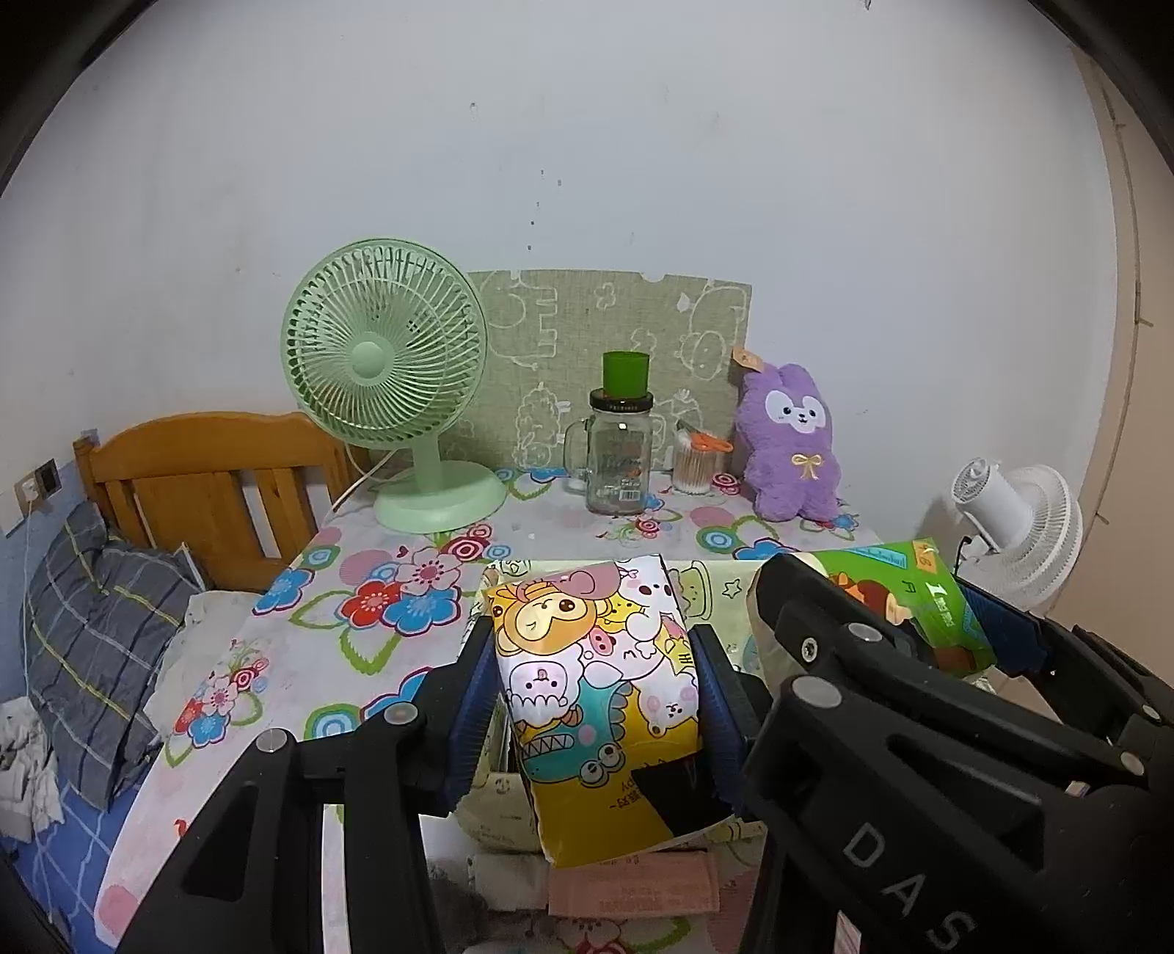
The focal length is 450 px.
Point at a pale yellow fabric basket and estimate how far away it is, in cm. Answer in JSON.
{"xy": [708, 587], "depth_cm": 28.8}
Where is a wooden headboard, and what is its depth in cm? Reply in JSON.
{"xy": [205, 483], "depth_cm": 61.8}
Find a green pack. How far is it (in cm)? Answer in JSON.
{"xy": [910, 595], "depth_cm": 10.6}
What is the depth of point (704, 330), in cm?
57.1
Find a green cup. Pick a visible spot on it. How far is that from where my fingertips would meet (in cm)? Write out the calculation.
Where the fingertips would meet: at (590, 630), depth ≈ 13.1 cm
Green cup: at (626, 376), depth ≈ 47.2 cm
Ahead = object depth − fingertip depth = 47.2 − 13.1 = 34.1 cm
Right of the fingertips ≈ 3.8 cm
Down from the fingertips ≈ -18.2 cm
Total distance = √(ahead² + right² + down²) = √(34.1² + 3.8² + (-18.2)²) = 38.8 cm
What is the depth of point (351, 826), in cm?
4.5
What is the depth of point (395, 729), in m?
0.07
